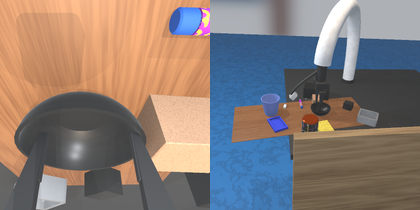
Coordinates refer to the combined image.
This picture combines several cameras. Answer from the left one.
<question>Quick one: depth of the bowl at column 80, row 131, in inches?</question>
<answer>7.0 inches</answer>
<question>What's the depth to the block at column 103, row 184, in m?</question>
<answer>0.251 metres</answer>
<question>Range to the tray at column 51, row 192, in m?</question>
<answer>0.279 metres</answer>
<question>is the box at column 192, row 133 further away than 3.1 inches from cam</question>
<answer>yes</answer>
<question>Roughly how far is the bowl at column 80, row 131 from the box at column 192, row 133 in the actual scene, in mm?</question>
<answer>101 millimetres</answer>
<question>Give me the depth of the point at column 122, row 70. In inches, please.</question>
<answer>5.0 inches</answer>
